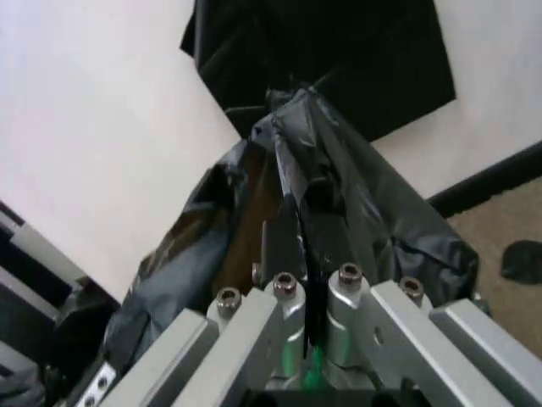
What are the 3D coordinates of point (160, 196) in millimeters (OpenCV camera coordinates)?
(-239, -14, 608)

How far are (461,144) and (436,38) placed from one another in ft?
0.568

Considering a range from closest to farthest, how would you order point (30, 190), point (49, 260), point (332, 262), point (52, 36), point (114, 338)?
point (332, 262) < point (114, 338) < point (52, 36) < point (30, 190) < point (49, 260)

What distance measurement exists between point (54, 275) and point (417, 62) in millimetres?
1330

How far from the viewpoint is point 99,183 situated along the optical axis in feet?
2.000

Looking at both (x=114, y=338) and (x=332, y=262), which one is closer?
(x=332, y=262)

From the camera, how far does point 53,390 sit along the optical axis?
860mm

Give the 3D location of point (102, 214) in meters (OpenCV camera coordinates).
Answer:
(-0.397, 0.018, 0.655)

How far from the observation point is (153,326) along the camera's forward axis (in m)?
0.201

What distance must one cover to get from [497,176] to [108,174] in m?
0.764

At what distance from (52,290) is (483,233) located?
1385mm

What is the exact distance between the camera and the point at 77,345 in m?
0.890

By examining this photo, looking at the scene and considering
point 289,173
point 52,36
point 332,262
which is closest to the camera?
point 332,262

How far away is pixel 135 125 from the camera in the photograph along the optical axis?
1.742 feet

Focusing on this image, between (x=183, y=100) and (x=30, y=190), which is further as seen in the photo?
(x=30, y=190)

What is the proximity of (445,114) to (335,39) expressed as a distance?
0.216m

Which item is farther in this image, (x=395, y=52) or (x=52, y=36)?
(x=52, y=36)

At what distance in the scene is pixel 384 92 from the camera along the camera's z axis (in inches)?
16.47

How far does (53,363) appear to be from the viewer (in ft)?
3.091

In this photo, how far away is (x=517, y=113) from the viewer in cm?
43.7

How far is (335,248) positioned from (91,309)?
0.989 metres

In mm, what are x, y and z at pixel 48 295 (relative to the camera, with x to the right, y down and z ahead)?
(-853, 263, 1056)

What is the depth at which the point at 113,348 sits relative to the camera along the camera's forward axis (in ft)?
0.615
